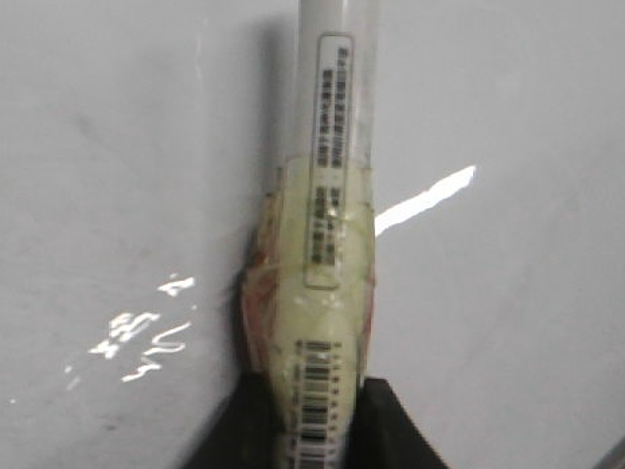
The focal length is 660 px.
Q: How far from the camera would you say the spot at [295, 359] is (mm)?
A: 99 millimetres
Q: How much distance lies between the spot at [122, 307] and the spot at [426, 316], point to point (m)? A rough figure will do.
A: 0.07 metres
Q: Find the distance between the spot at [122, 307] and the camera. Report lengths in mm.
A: 110 millimetres
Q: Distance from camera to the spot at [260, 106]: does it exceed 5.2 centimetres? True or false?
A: True
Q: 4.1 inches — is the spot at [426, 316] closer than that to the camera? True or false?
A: False
